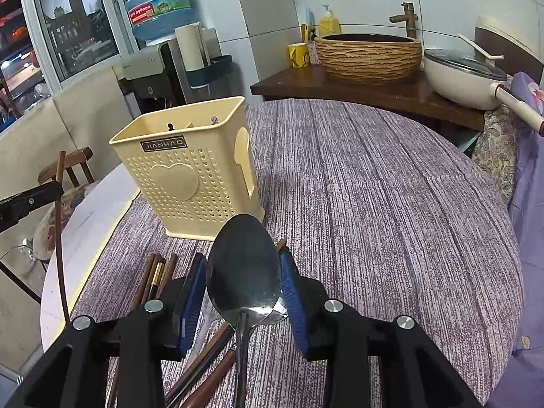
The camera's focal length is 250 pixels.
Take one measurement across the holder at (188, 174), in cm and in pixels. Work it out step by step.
Real size ≈ 16.4 cm
Opposite edges: (174, 107), (198, 239)
Apparent size = √((198 − 174)² + (239 − 107)²) = 134 px
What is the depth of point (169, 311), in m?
0.07
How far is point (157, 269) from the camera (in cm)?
27.8
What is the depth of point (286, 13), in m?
0.87
